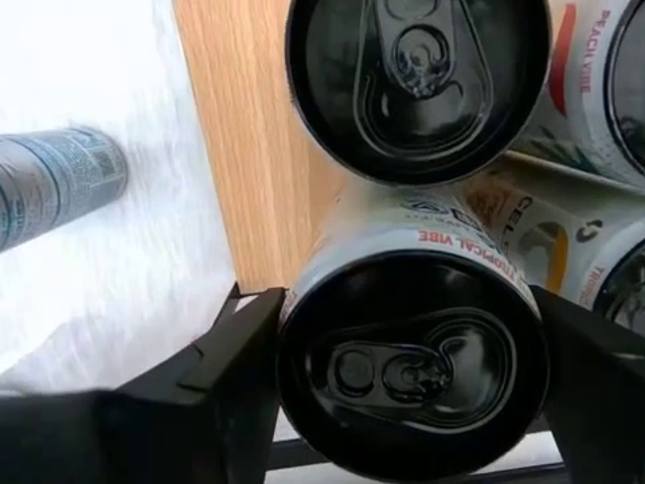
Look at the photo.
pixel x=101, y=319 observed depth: 13.1 inches
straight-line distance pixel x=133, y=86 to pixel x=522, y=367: 11.1 inches
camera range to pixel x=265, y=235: 10.4 inches
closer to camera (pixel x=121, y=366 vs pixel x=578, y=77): Pixel x=578, y=77
